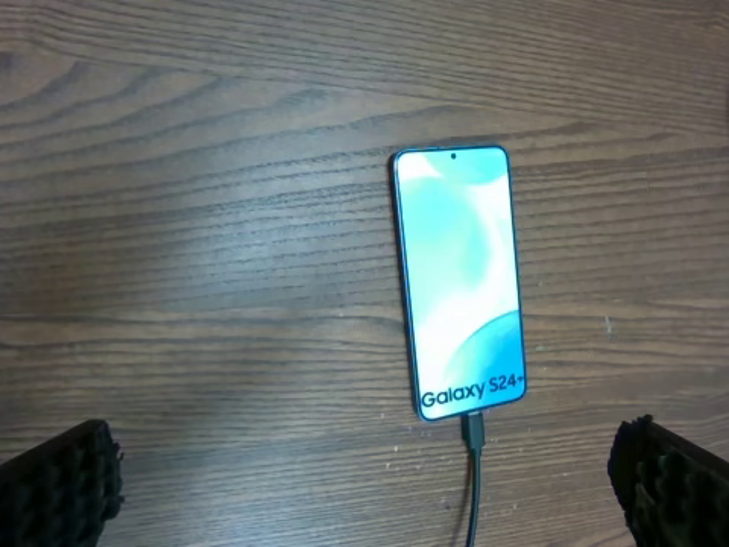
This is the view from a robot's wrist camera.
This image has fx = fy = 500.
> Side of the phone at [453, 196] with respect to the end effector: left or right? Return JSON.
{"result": "right"}
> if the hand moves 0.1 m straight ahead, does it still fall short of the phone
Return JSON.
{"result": true}
